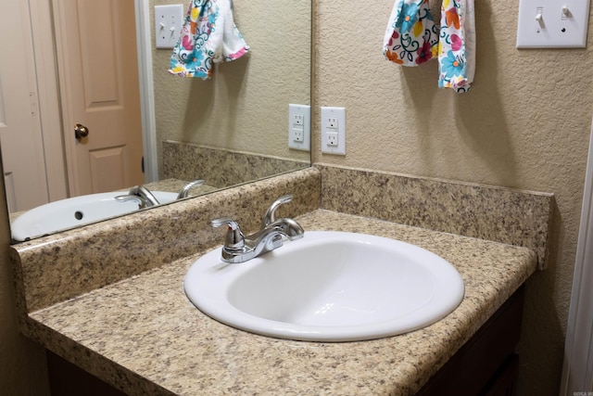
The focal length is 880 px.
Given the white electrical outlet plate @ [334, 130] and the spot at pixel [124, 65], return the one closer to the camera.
The spot at pixel [124, 65]

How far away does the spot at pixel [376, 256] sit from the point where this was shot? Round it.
6 feet

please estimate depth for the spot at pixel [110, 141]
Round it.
6 feet

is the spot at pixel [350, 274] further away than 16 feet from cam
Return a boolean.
False

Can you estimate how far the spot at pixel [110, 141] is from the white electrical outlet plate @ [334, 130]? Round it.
2 feet

